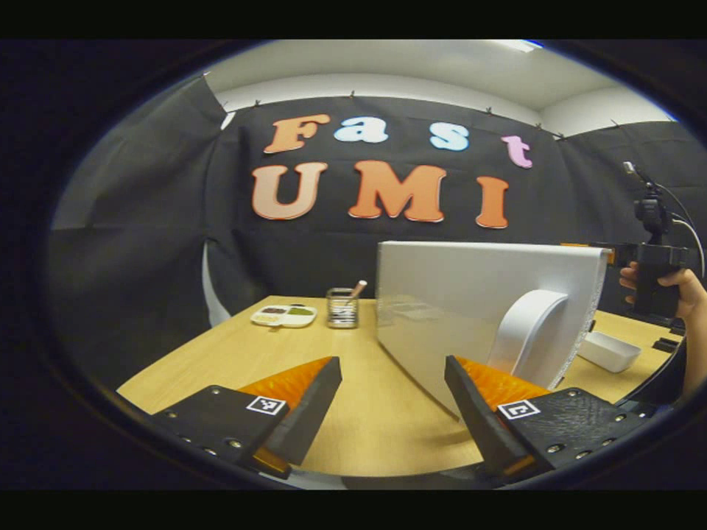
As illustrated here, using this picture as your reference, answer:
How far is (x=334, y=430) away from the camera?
19.9 cm

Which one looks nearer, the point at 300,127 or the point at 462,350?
the point at 462,350

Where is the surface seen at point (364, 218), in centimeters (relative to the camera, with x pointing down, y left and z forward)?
(-20.3, -3.8, 89.7)

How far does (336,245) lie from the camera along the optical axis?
927mm

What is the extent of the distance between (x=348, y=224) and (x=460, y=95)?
49.01 inches

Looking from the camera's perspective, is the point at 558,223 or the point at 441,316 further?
the point at 558,223

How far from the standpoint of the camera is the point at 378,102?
3.013 feet

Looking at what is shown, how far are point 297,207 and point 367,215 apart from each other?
0.281 meters

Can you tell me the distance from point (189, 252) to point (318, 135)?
792 millimetres

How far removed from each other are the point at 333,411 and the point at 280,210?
0.850 m

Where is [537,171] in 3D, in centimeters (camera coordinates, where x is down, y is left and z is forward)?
(-52.7, -84.9, 78.3)

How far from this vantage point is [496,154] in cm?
82.0

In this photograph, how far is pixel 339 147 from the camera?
2.946 ft

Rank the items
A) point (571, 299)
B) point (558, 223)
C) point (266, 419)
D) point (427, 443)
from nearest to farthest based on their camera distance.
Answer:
point (266, 419) < point (571, 299) < point (427, 443) < point (558, 223)

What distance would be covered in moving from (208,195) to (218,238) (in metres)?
0.232

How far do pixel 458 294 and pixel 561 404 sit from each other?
0.164 metres

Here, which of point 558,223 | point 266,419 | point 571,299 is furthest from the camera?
point 558,223

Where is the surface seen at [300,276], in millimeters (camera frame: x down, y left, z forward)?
(53, 225, 968)

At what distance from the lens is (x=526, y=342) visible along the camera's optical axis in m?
0.098

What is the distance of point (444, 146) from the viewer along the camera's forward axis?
85.8 centimetres

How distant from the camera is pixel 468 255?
194mm

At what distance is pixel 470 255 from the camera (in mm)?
190

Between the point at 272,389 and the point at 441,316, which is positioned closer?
the point at 272,389
